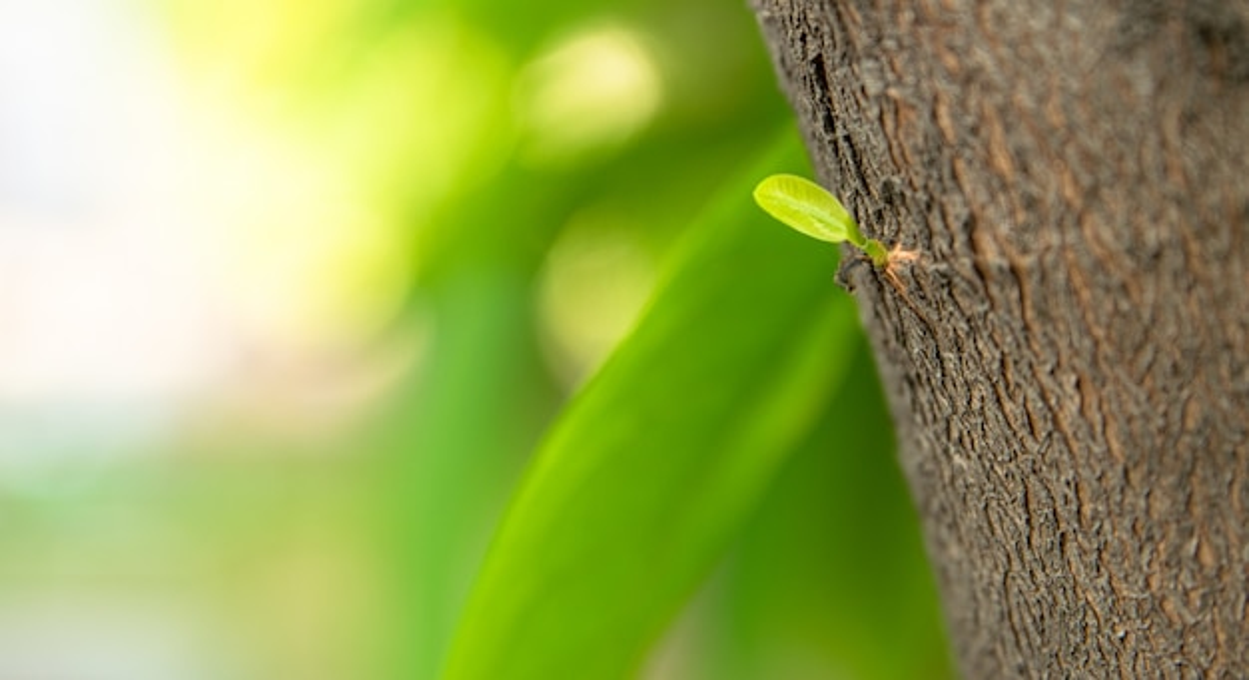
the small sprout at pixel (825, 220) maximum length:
24 millimeters.
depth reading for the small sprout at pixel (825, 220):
261 millimeters.
